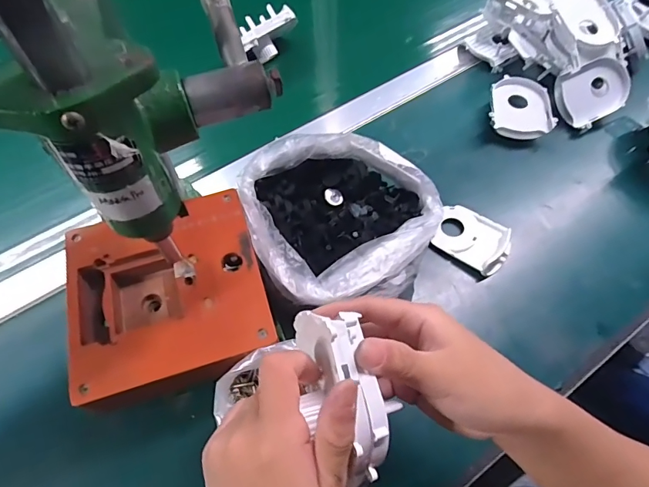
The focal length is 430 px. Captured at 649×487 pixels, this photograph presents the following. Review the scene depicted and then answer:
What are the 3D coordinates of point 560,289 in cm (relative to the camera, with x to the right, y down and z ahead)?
(22.9, 4.4, 42.1)

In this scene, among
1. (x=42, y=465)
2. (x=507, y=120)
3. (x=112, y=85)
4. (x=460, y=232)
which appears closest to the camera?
(x=112, y=85)

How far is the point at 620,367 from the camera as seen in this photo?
0.554 metres

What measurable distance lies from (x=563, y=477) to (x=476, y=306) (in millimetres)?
169

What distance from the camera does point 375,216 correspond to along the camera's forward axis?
45.1cm

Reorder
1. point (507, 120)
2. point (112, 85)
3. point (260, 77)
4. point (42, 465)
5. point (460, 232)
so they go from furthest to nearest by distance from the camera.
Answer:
point (507, 120), point (460, 232), point (42, 465), point (260, 77), point (112, 85)

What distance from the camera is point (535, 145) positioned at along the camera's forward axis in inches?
20.14

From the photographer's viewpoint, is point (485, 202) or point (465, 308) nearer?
point (465, 308)

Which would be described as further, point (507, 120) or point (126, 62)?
point (507, 120)

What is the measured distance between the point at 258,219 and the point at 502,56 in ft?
1.320

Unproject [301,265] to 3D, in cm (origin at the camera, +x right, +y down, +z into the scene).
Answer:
(-2.0, 1.9, 37.7)

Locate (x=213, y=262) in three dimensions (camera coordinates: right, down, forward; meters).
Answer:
(-0.091, 0.016, 0.358)

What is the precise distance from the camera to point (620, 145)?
0.514 m

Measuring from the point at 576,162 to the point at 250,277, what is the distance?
1.348 feet

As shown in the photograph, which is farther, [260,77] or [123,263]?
[123,263]

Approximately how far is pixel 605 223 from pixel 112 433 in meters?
0.511

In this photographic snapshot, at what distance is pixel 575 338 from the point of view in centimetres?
39.2

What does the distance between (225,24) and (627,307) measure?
1.385ft

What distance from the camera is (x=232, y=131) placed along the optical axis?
1120mm

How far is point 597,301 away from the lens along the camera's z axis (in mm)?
414

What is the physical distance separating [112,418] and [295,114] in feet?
2.953

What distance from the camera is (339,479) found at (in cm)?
20.3

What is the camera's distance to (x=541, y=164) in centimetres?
49.8
